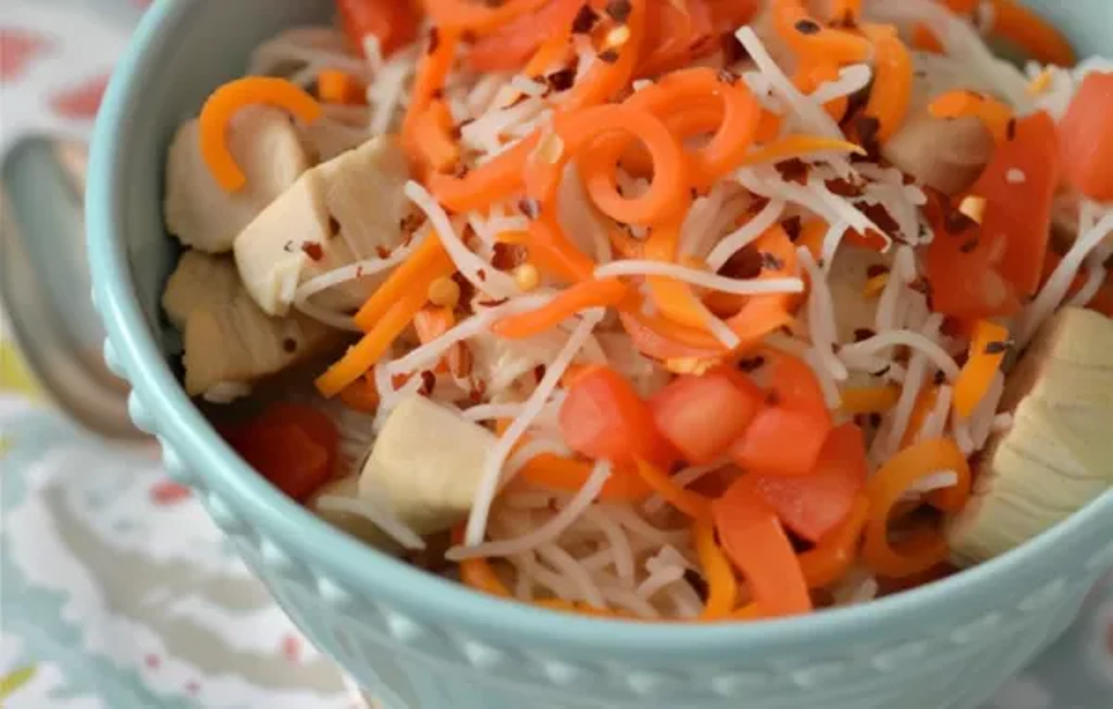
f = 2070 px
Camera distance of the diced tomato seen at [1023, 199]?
Approximately 0.267 metres
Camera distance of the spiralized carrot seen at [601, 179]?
Approximately 0.258 metres
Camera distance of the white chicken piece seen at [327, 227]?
Approximately 0.267 metres
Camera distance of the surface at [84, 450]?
Approximately 0.322 metres
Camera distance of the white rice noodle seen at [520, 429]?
Approximately 0.251 metres
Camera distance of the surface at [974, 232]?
Approximately 0.263 metres
